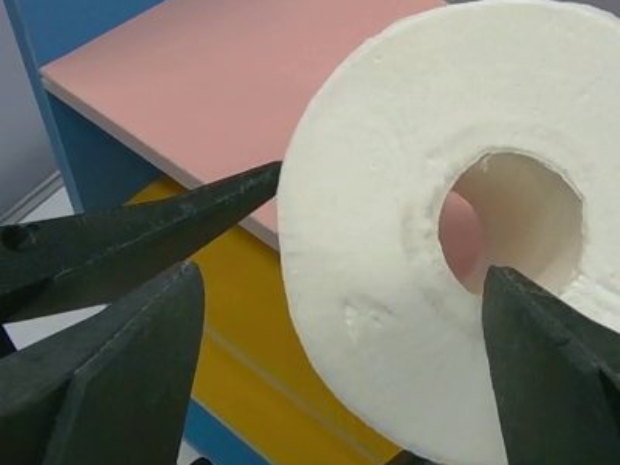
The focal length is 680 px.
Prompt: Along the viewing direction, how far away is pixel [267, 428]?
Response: ~505 millimetres

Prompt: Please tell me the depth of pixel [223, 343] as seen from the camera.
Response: ~403 millimetres

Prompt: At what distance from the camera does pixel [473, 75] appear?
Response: ~150 millimetres

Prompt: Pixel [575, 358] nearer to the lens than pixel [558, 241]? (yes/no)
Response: yes

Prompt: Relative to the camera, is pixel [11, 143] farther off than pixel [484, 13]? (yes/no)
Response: yes

